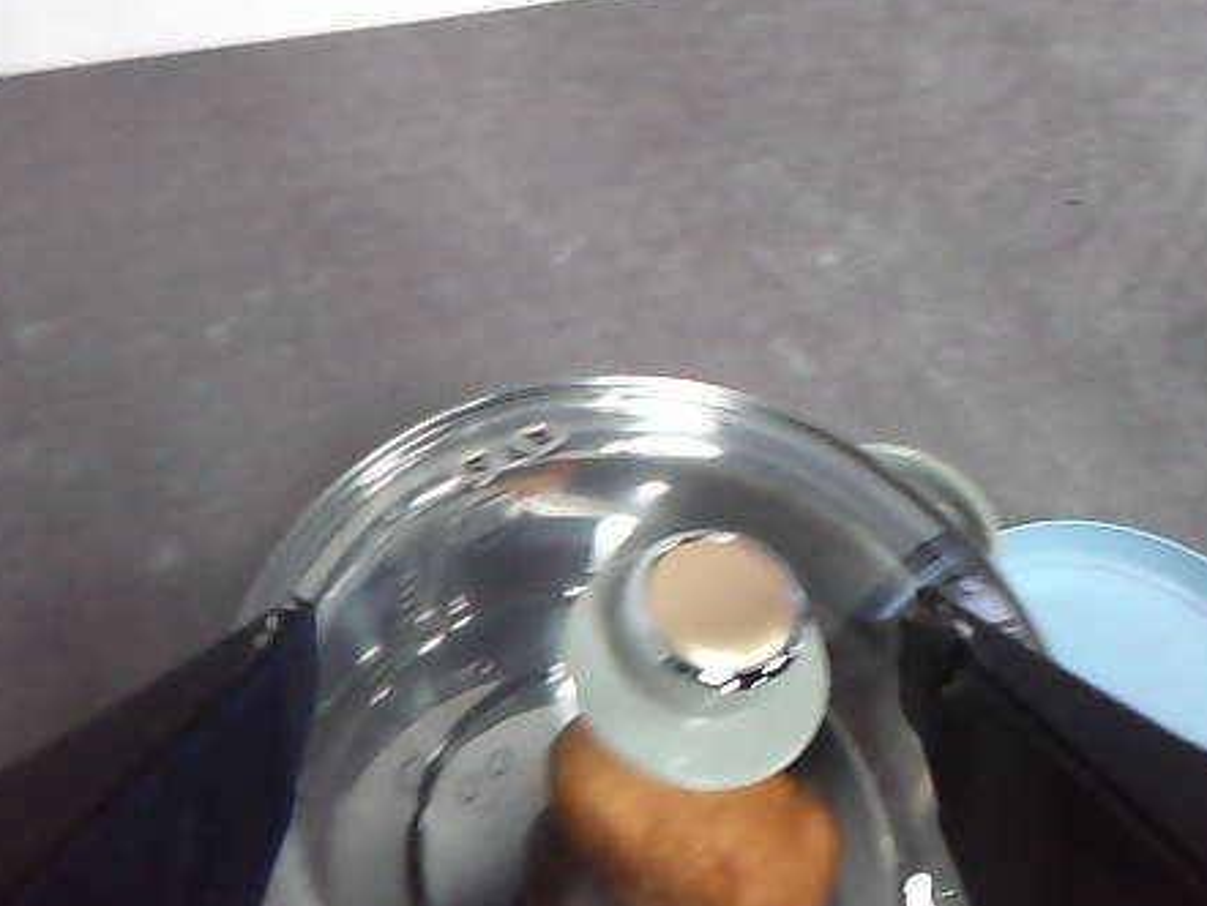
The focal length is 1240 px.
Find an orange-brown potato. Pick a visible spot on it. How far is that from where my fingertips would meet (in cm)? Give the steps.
Where the fingertips would meet: at (612, 634), depth ≈ 13.3 cm
Orange-brown potato: at (722, 871), depth ≈ 34.9 cm
Ahead = object depth - fingertip depth = 34.9 - 13.3 = 21.6 cm
Right of the fingertips ≈ 3.1 cm
Down from the fingertips ≈ 11.0 cm
Total distance = √(ahead² + right² + down²) = √(21.6² + 3.1² + 11.0²) = 24.4 cm
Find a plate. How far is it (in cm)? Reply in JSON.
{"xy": [1142, 615], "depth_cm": 57.0}
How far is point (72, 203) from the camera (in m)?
0.649
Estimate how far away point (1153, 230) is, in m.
0.792
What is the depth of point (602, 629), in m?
0.321
